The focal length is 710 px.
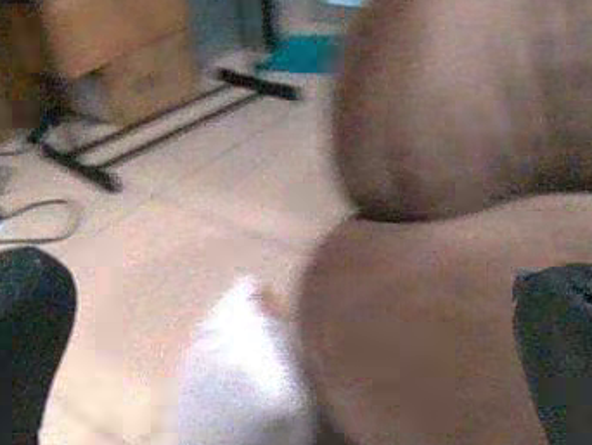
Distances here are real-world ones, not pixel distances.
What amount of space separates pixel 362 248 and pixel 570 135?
0.278m

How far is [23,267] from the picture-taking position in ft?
0.297

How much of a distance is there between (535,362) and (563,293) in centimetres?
1.2

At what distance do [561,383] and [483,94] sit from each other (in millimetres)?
754

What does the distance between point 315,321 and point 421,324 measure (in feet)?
0.376

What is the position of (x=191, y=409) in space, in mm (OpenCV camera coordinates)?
(-108, 195, 721)

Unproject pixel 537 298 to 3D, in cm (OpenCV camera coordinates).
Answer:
(3.3, 1.0, 9.8)

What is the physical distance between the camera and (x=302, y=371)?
0.692 metres

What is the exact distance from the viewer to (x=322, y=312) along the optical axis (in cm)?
72.6

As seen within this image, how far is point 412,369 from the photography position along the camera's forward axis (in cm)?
62.1

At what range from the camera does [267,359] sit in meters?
0.679

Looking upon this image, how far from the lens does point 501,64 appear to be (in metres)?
0.803

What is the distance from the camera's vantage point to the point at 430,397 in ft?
1.957

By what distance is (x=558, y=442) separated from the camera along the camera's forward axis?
0.092m

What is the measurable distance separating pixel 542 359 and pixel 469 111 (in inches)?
29.19

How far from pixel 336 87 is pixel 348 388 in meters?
0.348

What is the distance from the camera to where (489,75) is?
80.2 cm

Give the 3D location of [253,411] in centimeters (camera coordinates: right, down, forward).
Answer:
(-3.8, 17.3, 63.7)
